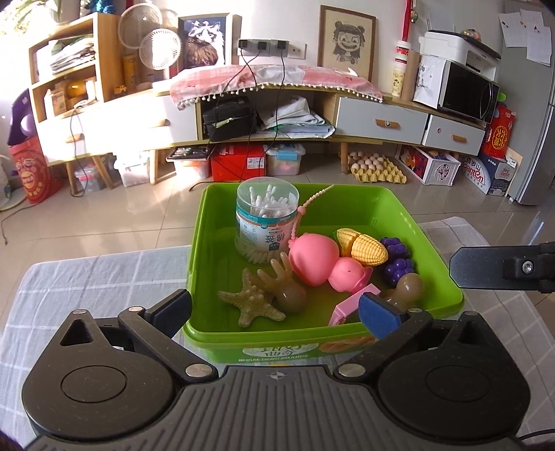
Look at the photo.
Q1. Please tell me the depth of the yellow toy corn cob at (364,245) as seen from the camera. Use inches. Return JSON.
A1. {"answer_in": 10.5}

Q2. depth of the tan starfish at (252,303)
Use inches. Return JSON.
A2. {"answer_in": 9.5}

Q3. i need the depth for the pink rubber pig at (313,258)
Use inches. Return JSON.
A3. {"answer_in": 10.2}

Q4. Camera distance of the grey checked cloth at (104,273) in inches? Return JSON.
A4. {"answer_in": 10.8}

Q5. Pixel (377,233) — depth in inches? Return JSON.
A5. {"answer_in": 14.3}

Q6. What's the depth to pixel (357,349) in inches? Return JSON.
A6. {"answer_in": 8.8}

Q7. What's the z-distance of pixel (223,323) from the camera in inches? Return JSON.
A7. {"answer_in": 9.4}

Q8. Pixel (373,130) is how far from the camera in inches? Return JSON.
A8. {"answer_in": 40.1}

